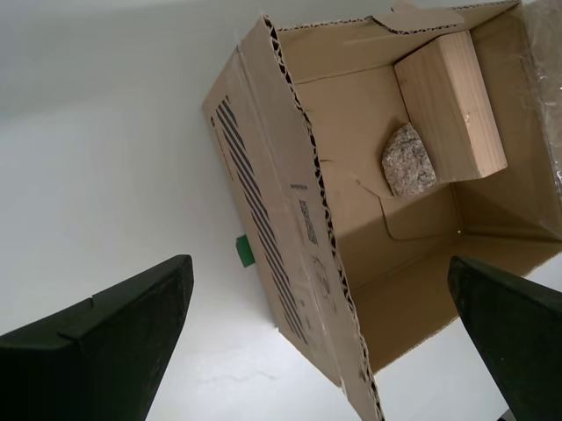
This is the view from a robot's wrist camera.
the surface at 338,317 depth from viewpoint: 13.3cm
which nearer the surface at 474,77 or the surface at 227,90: The surface at 227,90
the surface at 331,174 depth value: 30.8cm
